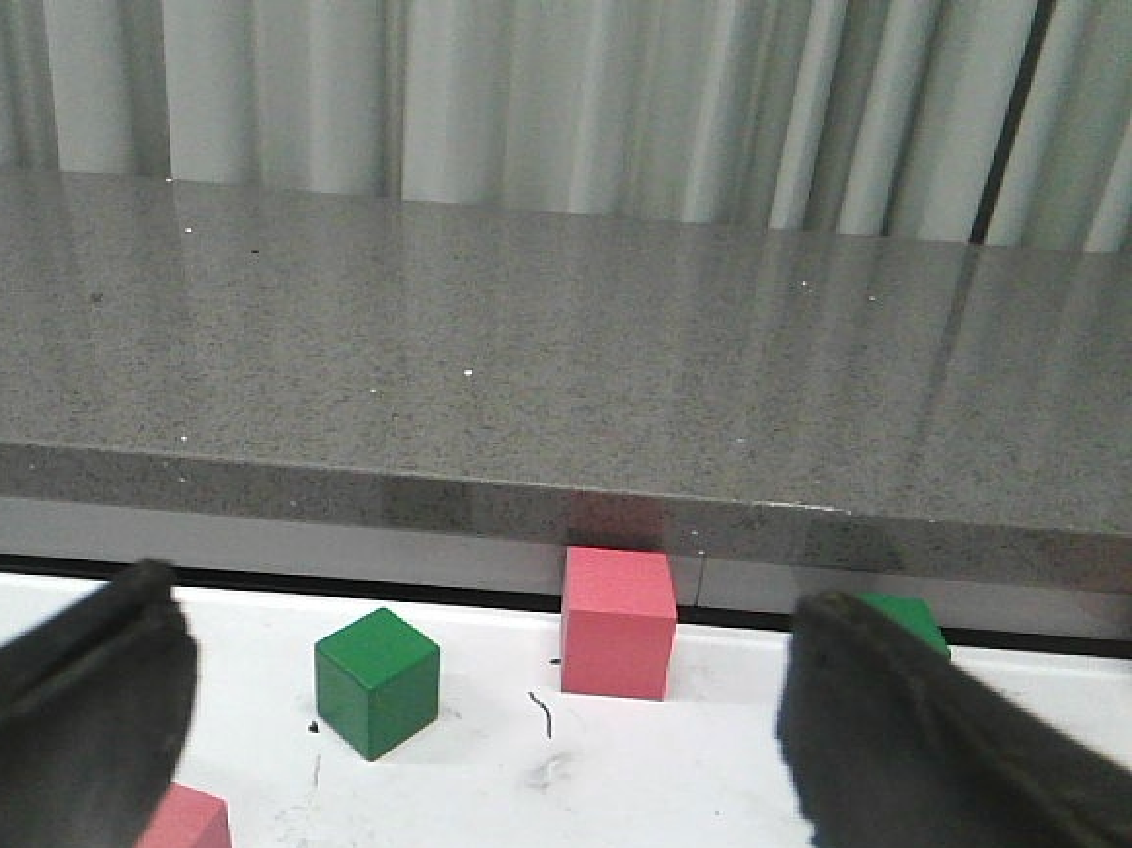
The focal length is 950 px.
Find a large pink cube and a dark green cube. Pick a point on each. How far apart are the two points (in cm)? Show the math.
Large pink cube: at (618, 605), depth: about 52.1 cm
Dark green cube: at (377, 667), depth: about 48.2 cm
Offset across the image: about 12.8 cm
Depth offset = 52.1 - 48.2 = 3.9 cm
Straight-line distance = sqrt(offset across the image^2 + depth offset^2) = sqrt(12.8^2 + 3.9^2) = 13.4 cm
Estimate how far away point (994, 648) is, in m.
0.610
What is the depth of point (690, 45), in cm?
105.4
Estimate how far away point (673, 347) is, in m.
0.762
